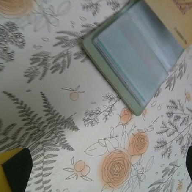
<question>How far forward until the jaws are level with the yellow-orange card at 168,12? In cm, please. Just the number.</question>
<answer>14.0</answer>
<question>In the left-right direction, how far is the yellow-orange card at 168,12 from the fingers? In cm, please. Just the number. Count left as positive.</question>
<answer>-6.9</answer>
